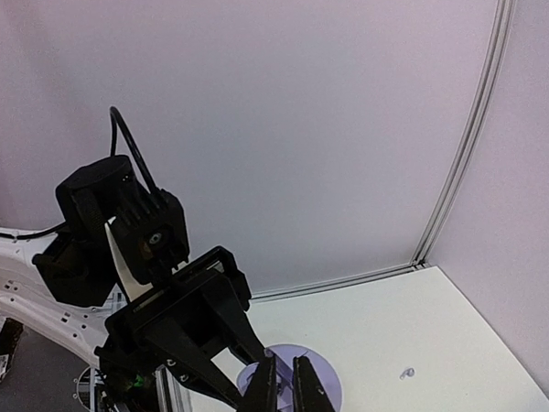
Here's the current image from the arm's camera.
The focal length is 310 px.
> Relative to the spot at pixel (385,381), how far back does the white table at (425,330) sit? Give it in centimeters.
About 10.9 cm.
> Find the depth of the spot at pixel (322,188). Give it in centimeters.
About 60.6 cm.
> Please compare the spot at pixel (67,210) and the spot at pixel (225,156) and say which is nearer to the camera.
The spot at pixel (67,210).
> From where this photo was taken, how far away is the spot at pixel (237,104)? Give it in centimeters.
About 46.5 cm.
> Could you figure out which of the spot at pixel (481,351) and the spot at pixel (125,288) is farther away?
The spot at pixel (481,351).
